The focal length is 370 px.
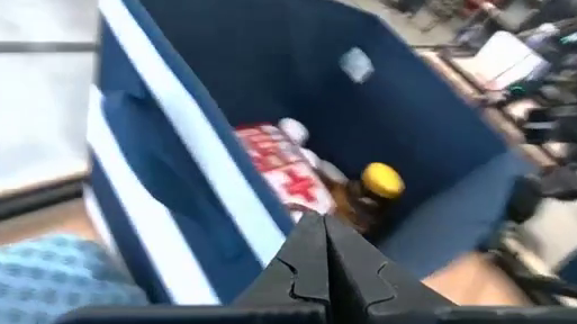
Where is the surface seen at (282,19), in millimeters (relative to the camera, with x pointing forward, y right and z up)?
(426, -7, 165)

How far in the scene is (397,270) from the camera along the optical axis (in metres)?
0.070

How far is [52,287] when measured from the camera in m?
0.262

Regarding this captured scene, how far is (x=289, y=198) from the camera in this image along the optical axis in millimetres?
432

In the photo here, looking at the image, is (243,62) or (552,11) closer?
(243,62)

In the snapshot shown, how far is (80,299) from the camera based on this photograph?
10.41 inches

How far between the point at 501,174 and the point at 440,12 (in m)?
6.464

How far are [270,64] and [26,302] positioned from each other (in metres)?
0.343

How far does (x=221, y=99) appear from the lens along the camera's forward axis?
1.403ft

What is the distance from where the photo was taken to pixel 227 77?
0.416 m

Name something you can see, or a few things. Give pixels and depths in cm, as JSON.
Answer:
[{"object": "kit", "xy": [280, 165], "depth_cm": 46.3}, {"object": "yellow cap", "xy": [382, 178], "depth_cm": 46.5}]

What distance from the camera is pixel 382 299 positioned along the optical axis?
0.060 m

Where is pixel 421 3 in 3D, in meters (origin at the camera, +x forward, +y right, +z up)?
(6.040, 2.200, 2.619)

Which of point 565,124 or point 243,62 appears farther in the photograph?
point 565,124

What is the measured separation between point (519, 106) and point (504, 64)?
310 mm

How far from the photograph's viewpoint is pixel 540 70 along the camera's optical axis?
1.654 metres

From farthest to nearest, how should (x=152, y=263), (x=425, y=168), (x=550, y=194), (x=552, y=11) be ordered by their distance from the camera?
(x=552, y=11) > (x=550, y=194) > (x=425, y=168) > (x=152, y=263)

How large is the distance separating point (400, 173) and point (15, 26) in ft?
6.320
